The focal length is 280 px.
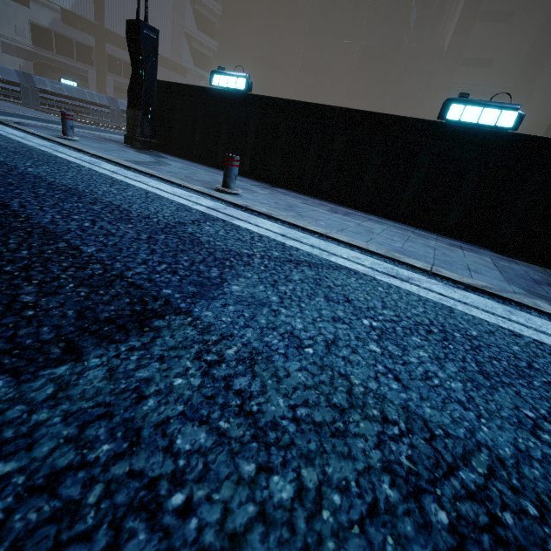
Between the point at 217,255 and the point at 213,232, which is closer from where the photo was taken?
the point at 217,255

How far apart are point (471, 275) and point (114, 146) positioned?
879 centimetres

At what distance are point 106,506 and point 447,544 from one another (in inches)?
33.5

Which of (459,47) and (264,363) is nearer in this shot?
(264,363)

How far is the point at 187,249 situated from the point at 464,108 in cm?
586

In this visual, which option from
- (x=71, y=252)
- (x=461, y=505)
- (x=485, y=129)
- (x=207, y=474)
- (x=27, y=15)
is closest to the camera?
(x=207, y=474)

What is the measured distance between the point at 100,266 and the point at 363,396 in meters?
1.55

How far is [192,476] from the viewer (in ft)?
2.42

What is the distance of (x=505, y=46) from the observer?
43722mm

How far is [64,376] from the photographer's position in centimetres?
92

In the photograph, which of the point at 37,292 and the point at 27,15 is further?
the point at 27,15

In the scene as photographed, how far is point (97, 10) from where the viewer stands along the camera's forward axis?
4181 cm

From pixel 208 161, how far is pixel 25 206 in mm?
6510

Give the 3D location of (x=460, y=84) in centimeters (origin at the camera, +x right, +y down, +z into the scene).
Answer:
(3169, -3271, 4741)

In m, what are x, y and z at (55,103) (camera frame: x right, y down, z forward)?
(-16.04, -12.57, 20.38)

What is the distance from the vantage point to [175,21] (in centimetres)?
5013

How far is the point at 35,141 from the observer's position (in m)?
5.33

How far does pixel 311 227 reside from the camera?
3.66 metres

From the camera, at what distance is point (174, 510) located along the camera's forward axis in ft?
2.18

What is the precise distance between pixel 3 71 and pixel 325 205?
24.8 metres

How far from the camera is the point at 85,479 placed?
0.68 metres

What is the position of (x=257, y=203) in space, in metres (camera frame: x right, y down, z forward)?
(-0.28, -1.16, 4.48)

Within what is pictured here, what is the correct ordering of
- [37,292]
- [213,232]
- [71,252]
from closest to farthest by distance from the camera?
[37,292], [71,252], [213,232]
